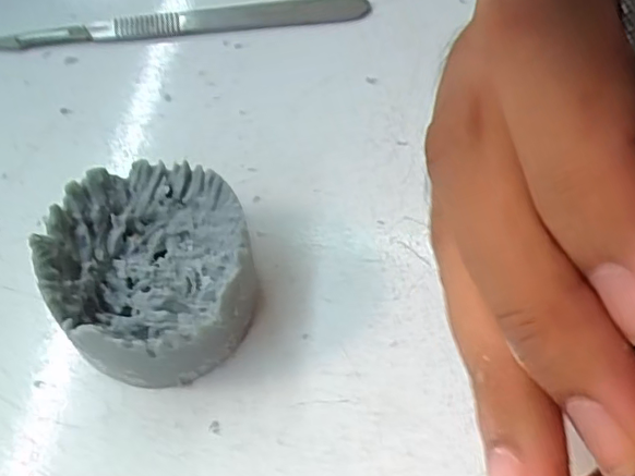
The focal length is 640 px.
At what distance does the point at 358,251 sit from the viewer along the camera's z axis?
0.18 meters

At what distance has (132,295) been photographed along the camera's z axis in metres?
0.17

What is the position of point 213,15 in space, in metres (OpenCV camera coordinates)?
(-0.038, -0.081, 0.232)

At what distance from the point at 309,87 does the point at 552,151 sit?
146 mm

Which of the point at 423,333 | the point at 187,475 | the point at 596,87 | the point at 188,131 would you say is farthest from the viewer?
the point at 188,131

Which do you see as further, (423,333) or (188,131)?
(188,131)

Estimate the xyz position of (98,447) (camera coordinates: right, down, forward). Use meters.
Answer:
(-0.052, 0.050, 0.153)

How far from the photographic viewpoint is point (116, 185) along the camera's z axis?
167 mm

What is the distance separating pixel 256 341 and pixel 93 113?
0.317ft

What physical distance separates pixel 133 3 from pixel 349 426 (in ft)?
1.90

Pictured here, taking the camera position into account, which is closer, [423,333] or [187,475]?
[187,475]

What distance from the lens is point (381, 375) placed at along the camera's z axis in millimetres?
164

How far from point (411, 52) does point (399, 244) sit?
0.08m

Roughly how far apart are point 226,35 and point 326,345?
12.3 centimetres

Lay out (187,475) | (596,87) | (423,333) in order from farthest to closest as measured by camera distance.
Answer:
(423,333)
(187,475)
(596,87)

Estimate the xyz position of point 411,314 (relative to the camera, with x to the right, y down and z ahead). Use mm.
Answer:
(25, 21, 173)

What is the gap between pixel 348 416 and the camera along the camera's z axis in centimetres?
15.8

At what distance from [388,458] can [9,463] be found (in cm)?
8.9

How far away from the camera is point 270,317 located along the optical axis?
0.17 metres

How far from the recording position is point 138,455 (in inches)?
5.99

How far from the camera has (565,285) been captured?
0.08 meters

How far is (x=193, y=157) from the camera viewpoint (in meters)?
0.20
